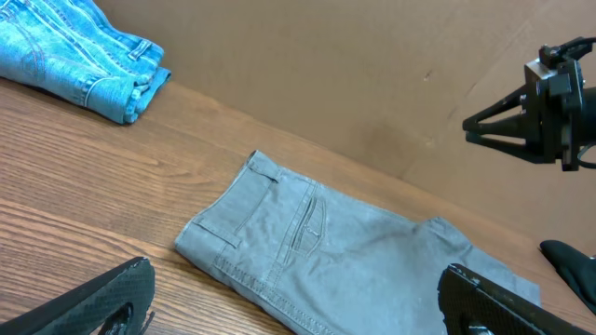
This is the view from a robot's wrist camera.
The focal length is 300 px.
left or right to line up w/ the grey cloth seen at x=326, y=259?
right
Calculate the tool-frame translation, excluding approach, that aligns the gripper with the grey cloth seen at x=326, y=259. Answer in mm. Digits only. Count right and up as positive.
31, -171
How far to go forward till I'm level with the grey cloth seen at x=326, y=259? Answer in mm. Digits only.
192
